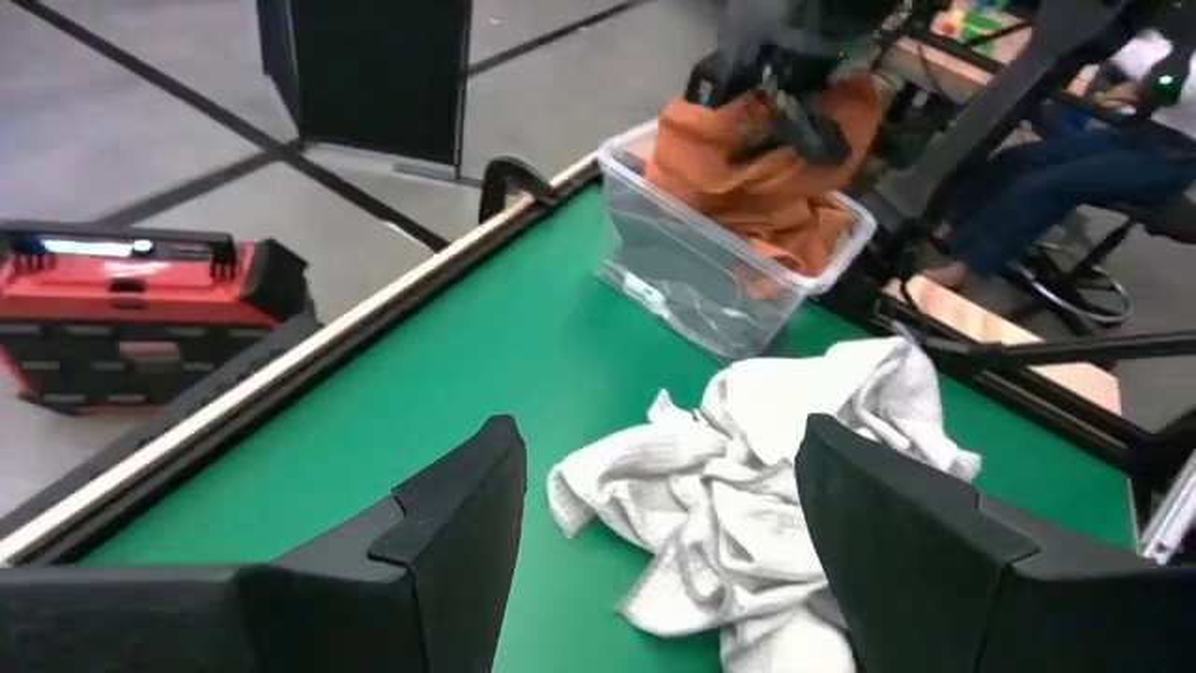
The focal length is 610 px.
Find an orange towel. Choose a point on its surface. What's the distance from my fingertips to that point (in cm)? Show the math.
Where the fingertips would meet: at (660, 448), depth ≈ 11.0 cm
Orange towel: at (761, 197), depth ≈ 53.5 cm
Ahead = object depth - fingertip depth = 53.5 - 11.0 = 42.5 cm
Right of the fingertips ≈ 12.9 cm
Down from the fingertips ≈ -14.8 cm
Distance = sqrt(ahead^2 + right^2 + down^2) = sqrt(42.5^2 + 12.9^2 + (-14.8)^2) = 46.8 cm
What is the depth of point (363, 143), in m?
2.004
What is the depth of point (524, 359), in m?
0.580
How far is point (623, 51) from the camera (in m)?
3.239
